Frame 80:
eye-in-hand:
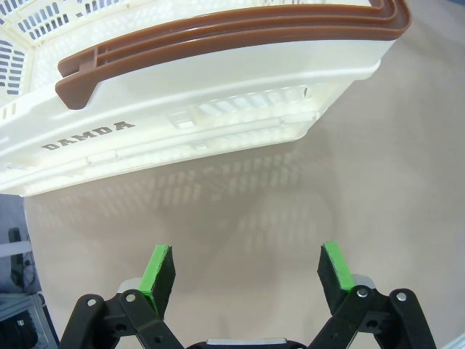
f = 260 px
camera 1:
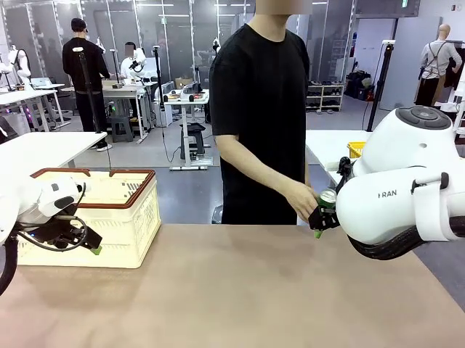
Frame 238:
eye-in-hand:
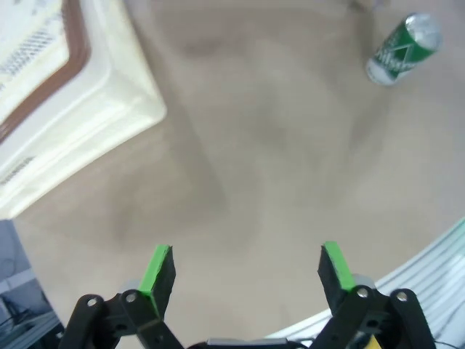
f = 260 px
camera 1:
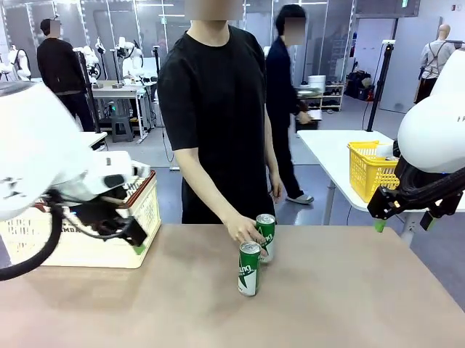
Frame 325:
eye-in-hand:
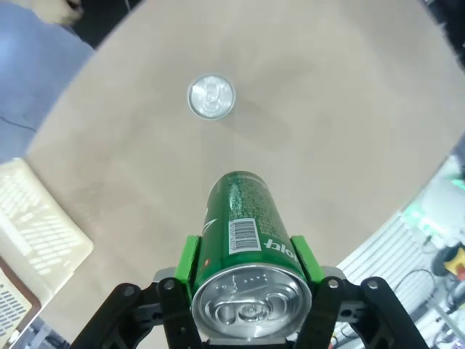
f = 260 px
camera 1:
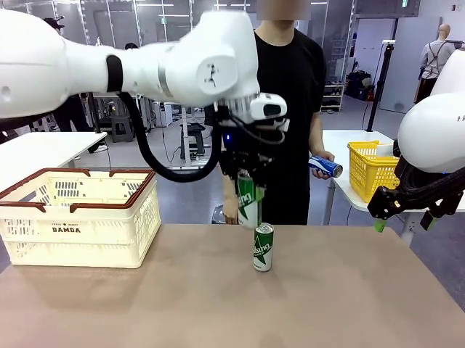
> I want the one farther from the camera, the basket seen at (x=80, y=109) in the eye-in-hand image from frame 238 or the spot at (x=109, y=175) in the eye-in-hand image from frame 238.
the spot at (x=109, y=175) in the eye-in-hand image from frame 238
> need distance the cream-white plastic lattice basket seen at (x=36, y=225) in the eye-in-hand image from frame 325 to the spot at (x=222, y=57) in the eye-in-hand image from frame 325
422 mm
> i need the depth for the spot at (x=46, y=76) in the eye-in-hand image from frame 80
300 mm
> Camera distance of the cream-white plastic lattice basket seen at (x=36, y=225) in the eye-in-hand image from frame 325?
362 mm
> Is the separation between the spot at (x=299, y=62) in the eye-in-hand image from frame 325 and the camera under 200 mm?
no
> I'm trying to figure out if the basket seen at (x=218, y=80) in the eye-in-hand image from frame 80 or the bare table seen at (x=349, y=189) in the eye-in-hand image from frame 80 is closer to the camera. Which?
the basket
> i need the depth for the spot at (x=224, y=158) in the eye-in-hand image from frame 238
351 mm
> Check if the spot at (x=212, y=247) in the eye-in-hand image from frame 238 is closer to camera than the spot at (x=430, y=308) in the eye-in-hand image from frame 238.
yes
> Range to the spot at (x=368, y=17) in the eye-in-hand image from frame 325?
361 mm
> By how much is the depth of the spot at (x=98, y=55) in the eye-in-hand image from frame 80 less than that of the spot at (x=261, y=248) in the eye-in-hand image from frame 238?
269 mm
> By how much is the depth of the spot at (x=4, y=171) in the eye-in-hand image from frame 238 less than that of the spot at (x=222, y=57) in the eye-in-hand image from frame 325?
163 mm
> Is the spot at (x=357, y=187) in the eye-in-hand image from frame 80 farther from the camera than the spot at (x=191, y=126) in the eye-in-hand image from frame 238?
no
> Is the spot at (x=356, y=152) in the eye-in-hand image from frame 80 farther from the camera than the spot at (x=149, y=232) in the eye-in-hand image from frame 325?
no
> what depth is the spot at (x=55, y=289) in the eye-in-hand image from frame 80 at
274 mm
